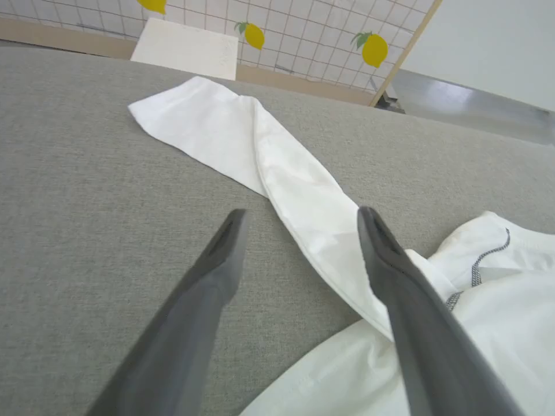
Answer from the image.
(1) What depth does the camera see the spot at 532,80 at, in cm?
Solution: 105.6 centimetres
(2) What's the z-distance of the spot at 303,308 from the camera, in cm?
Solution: 19.8 centimetres
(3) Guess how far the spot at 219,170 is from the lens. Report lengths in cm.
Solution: 24.1 centimetres
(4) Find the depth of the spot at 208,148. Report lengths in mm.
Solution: 251 millimetres
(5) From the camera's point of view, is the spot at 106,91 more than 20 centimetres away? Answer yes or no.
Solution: yes
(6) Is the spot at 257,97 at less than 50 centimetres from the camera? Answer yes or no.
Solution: yes
